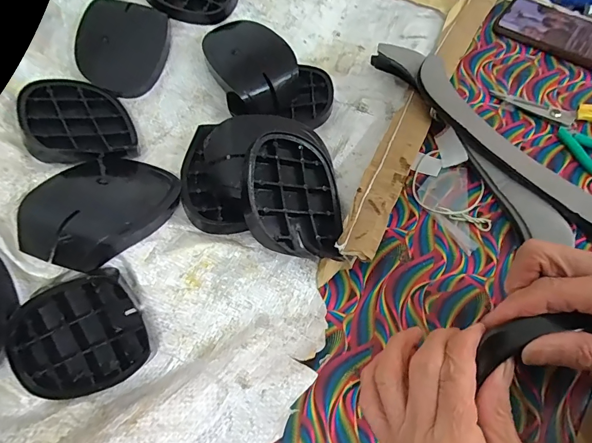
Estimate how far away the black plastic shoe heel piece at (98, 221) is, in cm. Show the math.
Opposite edges: (27, 255), (163, 169)
Physical size ≈ 13.5 cm
Apparent size = √((163 - 27)² + (255 - 169)²) = 161 px
Focal length ≈ 380 px
Distance = focal length × physical size / apparent size = 380 × 13.5 / 161 = 31.9 cm
